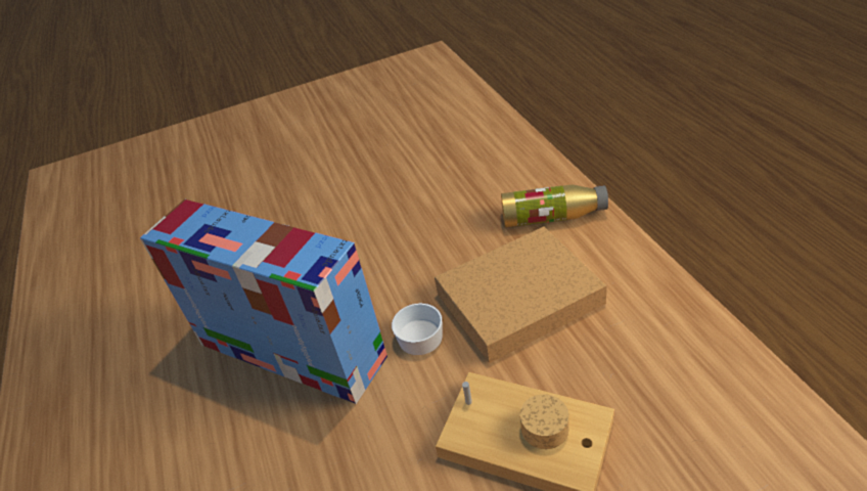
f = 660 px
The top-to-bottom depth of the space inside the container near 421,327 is 2.2 cm.
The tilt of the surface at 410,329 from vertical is 89°.
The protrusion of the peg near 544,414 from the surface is 2.2 cm.
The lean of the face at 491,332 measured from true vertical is 90°.
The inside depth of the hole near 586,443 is 1.3 cm.
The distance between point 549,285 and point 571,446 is 18.8 cm.
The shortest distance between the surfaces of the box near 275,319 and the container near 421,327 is 1.5 cm.
